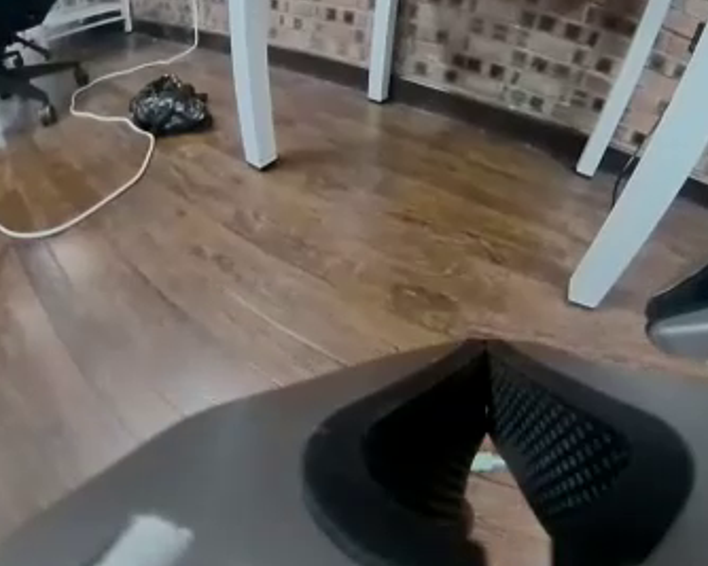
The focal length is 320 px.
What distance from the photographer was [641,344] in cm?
40.7

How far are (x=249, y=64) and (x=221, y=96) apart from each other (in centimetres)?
55.3

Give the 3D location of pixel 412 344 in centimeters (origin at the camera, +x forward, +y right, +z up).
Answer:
(46.5, 7.8, -8.8)

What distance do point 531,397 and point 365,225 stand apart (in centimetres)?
55.1

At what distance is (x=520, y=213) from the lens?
622mm

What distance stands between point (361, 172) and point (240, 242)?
0.306 metres

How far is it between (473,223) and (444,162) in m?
0.234

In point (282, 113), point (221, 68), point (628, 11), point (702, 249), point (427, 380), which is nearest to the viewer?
point (427, 380)

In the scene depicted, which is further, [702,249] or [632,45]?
[702,249]

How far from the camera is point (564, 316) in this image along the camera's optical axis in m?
0.463

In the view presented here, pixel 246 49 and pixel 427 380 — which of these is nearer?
pixel 427 380

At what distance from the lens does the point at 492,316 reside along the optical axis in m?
0.481

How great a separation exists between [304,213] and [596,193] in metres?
0.736

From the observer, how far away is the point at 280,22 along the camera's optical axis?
1.032 m

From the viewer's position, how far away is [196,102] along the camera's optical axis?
80.5 cm

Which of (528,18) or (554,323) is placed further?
(528,18)

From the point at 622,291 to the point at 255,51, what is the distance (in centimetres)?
83.8

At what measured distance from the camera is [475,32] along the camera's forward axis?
67.7cm

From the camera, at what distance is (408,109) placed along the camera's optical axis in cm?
95.2

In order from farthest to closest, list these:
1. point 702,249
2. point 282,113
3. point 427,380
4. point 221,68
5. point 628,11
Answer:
point 221,68, point 282,113, point 702,249, point 628,11, point 427,380

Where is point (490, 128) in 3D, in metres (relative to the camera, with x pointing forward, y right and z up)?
(0.856, 0.408, 0.479)

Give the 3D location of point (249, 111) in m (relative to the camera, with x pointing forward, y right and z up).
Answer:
(0.611, -0.231, 0.324)

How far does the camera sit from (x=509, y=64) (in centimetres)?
68.7
